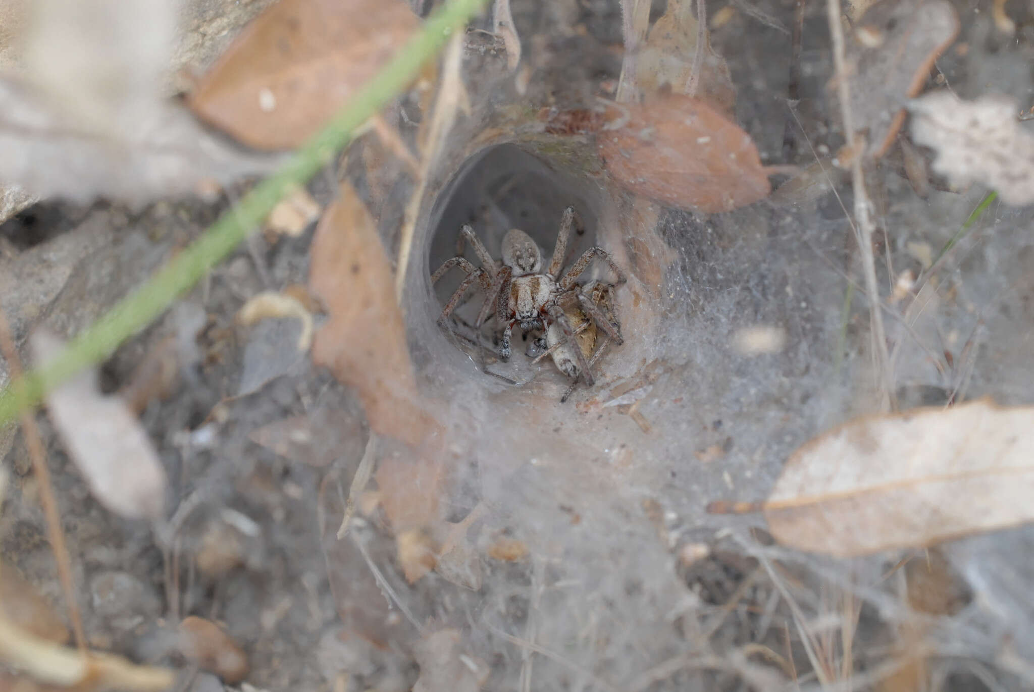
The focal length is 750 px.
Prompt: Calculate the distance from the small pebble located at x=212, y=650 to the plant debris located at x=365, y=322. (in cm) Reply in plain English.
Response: About 4.9 centimeters, straight-line.

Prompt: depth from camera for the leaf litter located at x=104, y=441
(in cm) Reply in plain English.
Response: The camera is 9.0 centimeters from the leaf litter located at x=104, y=441.

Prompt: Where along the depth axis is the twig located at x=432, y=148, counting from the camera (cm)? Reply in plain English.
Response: Maybe 10.6 centimeters.

